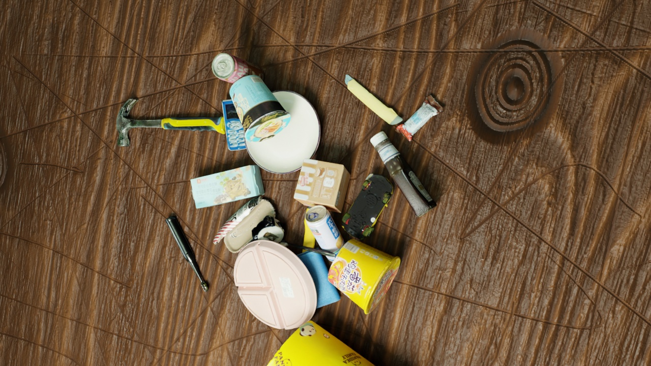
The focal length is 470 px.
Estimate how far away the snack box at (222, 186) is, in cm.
113.3
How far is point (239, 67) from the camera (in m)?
1.026
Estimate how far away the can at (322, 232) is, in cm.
101.7
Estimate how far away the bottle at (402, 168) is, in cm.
98.3
